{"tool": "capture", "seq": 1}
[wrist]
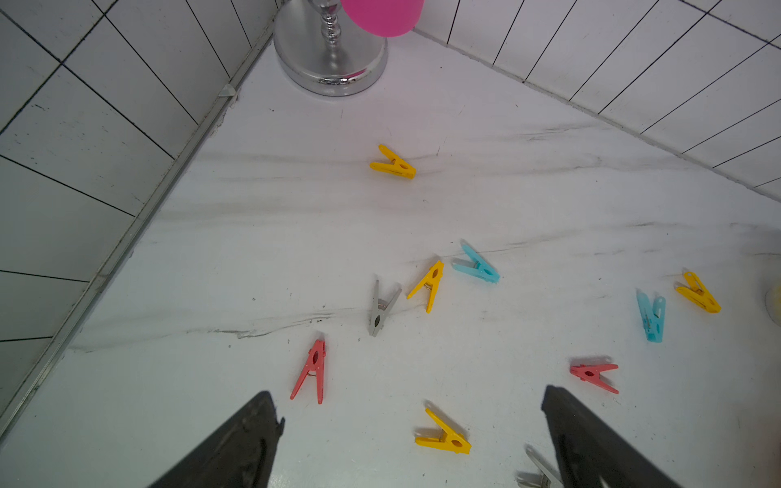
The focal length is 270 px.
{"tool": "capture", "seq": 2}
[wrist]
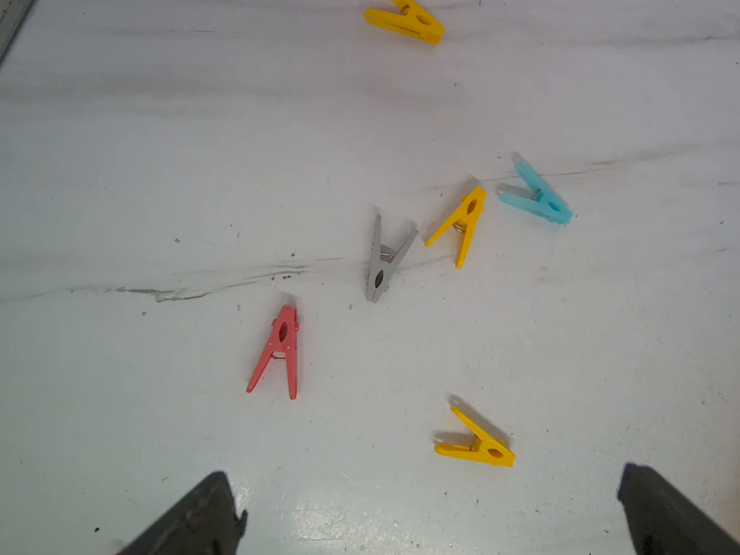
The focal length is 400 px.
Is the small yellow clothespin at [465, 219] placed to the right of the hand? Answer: Yep
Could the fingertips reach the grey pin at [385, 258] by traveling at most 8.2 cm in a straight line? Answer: Nope
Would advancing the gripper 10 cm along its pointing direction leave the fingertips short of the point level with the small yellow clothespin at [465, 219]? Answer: Yep
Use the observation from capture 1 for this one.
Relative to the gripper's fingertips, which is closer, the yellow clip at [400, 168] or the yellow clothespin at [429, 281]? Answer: The yellow clothespin
